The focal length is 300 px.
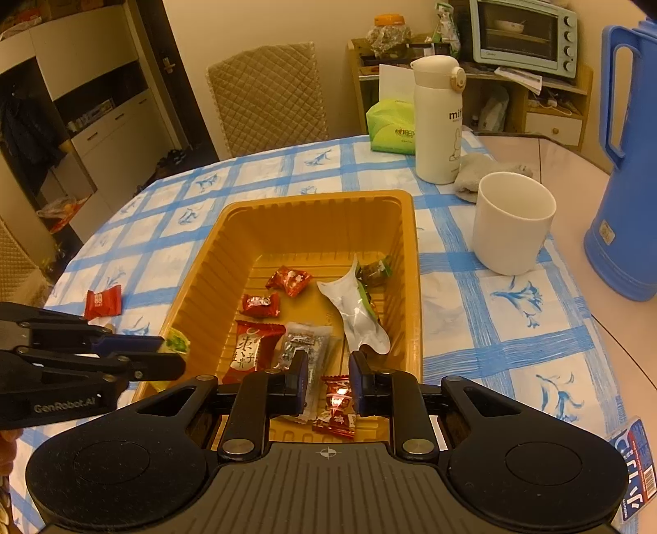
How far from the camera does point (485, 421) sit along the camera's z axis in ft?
0.20

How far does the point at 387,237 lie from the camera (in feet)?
1.07

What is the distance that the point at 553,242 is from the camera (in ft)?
1.01

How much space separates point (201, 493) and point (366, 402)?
0.06 meters

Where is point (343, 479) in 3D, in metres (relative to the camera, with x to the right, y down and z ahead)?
(0.003, 0.036, 0.048)

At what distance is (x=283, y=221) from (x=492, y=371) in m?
0.27

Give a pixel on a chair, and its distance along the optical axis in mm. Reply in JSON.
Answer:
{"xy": [267, 95], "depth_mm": 1009}

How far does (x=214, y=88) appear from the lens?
0.96m

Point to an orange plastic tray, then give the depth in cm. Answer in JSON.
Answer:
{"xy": [214, 263], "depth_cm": 30.8}

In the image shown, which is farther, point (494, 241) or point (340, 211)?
point (340, 211)

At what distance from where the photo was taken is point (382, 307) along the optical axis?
295mm

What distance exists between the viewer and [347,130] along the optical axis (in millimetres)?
1303

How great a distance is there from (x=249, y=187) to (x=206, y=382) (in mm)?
475

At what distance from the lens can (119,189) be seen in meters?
2.06

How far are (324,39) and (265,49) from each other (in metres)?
0.27

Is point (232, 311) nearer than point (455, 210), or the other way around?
point (232, 311)

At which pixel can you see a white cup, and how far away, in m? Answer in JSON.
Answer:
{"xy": [511, 222], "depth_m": 0.236}

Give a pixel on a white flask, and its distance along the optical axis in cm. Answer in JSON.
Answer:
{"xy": [437, 119], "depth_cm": 34.5}

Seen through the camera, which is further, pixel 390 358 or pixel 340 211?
pixel 340 211

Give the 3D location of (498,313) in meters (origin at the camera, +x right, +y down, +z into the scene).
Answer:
(0.165, 0.028, 0.265)

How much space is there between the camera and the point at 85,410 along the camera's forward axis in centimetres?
10.1

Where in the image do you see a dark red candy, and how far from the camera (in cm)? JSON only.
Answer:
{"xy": [337, 406], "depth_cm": 22.5}
